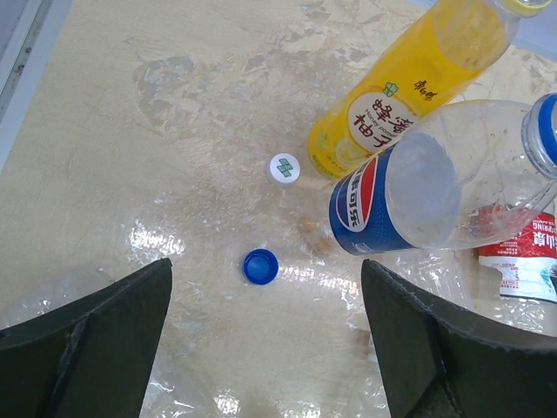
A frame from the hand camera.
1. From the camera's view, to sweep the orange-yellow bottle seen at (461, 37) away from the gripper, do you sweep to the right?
yes
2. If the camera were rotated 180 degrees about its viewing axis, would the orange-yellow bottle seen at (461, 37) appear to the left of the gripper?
yes
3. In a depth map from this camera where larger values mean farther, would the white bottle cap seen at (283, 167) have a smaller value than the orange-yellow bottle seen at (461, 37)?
no
